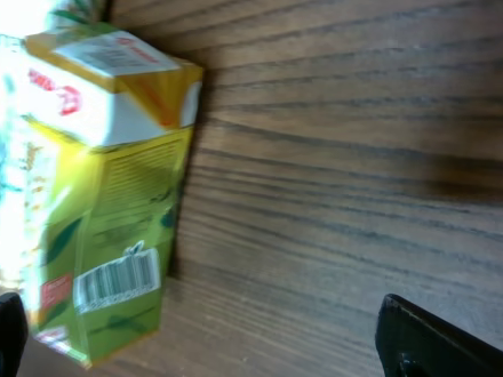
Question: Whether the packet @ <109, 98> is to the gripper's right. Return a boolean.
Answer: false

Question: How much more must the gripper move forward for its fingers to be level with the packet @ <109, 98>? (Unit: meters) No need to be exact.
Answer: 0.03

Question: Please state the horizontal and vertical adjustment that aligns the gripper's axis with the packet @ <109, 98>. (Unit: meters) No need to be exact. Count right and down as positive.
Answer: [-0.03, -0.05]

